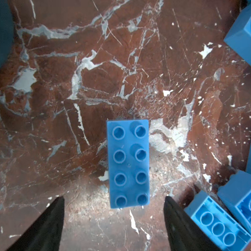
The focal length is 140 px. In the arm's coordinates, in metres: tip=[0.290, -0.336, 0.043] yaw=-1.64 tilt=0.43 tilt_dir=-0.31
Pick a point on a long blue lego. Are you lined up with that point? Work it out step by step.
Long blue lego: pixel (128, 165)
Spot straight below the gripper: (110, 197)
Error right in the picture ≈ 0.014 m
Error up in the picture ≈ 0.022 m
Picture right, in the arm's axes = (cos(yaw), sin(yaw)) = (cos(-1.64), sin(-1.64)) = (-0.069, -0.998)
Picture up, in the arm's axes = (-sin(yaw), cos(yaw)) = (0.998, -0.069)
Move = error right × picture right + error up × picture up = 0.014 × (-0.069, -0.998) + 0.022 × (0.998, -0.069) = (0.021, -0.015) m
Goal = tip + move = (0.290, -0.336) + (0.021, -0.015) = (0.311, -0.351) m
Distance to move = √(0.021² + (-0.015)²) = 0.026 m
Lined up (within 0.02 m)? 0.026 ≥ 0.02, so no
